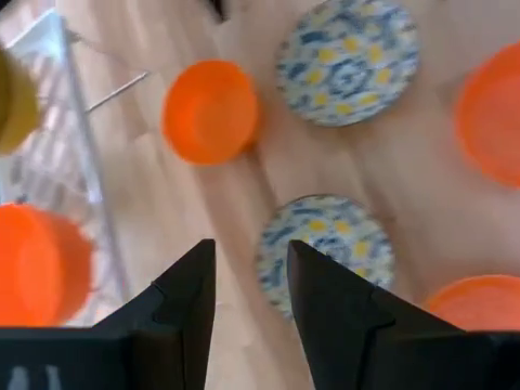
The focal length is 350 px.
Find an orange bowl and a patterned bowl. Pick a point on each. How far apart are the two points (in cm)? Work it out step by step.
Orange bowl: pixel (211, 103), depth ≈ 43.5 cm
Patterned bowl: pixel (348, 59), depth ≈ 35.8 cm
Difference across the image ≈ 14.5 cm
Depth difference = 43.5 − 35.8 = 7.7 cm
Total distance = √(difference across the image² + depth difference²) = √(14.5² + 7.7²) = 16.4 cm
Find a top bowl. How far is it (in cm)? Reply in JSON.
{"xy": [511, 113], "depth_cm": 30.3}
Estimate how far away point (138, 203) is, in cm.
48.2
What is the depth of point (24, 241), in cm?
32.3
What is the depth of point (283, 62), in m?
0.34
